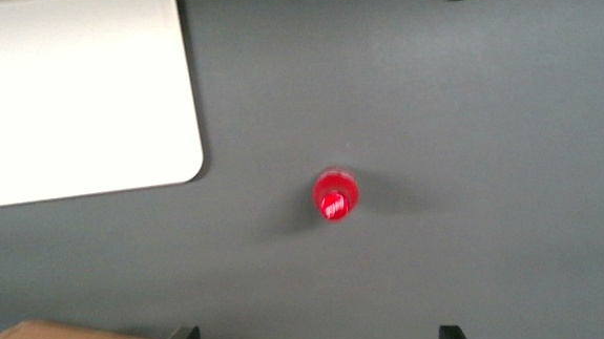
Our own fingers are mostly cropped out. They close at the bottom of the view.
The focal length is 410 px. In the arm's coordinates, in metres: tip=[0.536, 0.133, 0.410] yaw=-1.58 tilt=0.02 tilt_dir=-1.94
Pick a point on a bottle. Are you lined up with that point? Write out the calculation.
Bottle: pixel (336, 194)
Going straight down, the gripper lands at: (326, 218)
Offset right in the image ≈ 0.010 m
Offset up in the image ≈ 0.022 m
Image right, in the arm's axes = (cos(yaw), sin(yaw)) = (cos(-1.58), sin(-1.58)) = (-0.009, -1.000)
Image up, in the arm's axes = (-sin(yaw), cos(yaw)) = (1.000, -0.009)
Move = offset right · image right + offset up · image up = 0.010 · (-0.009, -1.000) + 0.022 · (1.000, -0.009) = (0.022, -0.010) m
Goal = tip + move = (0.536, 0.133) + (0.022, -0.010) = (0.558, 0.123) m
Distance to move = √(0.022² + (-0.010)²) = 0.024 m
Lined up (within 0.02 m)? 0.024 ≥ 0.02, so no
